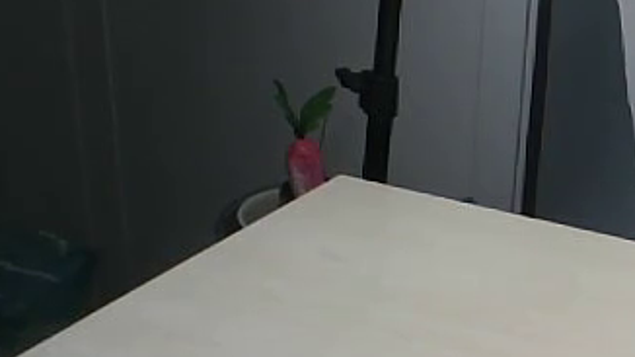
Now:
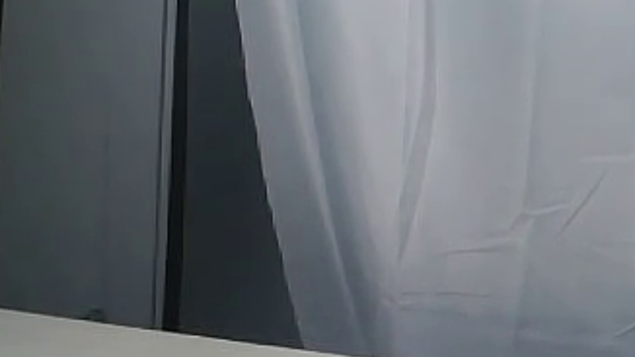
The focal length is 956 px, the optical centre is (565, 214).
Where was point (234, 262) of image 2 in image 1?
[585, 161]
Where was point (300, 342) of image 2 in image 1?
out of view
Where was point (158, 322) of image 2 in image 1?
[517, 212]
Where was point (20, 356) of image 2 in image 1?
[423, 231]
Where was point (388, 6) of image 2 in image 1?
out of view
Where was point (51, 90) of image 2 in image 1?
out of view
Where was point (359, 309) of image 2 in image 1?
out of view
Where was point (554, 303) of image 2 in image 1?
out of view
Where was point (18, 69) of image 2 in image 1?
out of view
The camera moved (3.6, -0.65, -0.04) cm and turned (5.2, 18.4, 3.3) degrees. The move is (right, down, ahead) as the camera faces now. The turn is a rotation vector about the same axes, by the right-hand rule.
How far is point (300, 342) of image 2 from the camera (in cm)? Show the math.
In image 1: out of view, so can't triangulate
Depth by eye ≈ 85.6 cm
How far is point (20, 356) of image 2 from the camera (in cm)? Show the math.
In image 1: (423, 231)
Lens distortion: too large to triangulate
Depth by eye ≈ 62.8 cm
